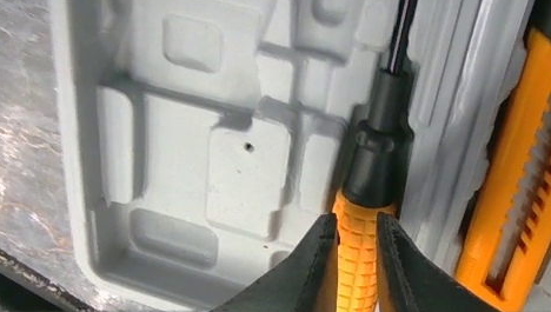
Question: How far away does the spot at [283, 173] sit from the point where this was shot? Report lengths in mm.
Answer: Close to 163 mm.

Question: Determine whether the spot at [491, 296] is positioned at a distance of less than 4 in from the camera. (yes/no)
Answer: no

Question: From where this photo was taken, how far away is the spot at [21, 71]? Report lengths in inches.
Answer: Around 8.3 in.

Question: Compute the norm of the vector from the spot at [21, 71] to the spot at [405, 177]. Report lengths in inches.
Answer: 6.0 in

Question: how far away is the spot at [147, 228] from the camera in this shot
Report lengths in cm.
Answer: Around 21.2 cm.

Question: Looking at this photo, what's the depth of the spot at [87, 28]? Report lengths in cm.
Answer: Its depth is about 16.9 cm.

